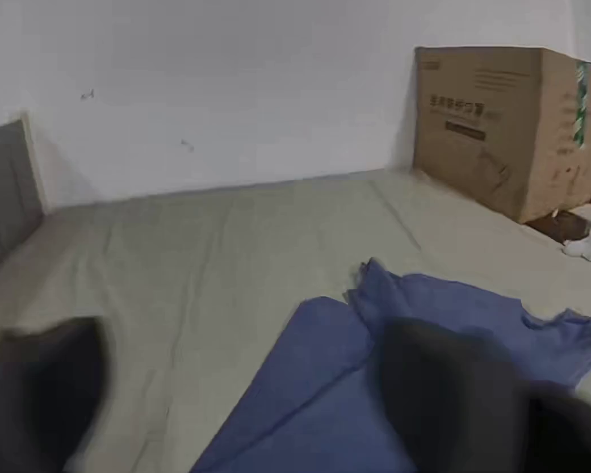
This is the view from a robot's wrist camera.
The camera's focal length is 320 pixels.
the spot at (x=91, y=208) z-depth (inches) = 39
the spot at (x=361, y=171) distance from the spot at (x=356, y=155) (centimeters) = 7
